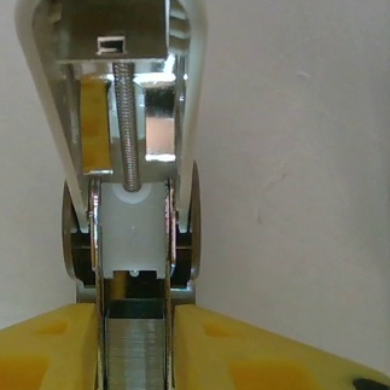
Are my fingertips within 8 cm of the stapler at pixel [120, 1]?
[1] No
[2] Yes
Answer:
[2] Yes
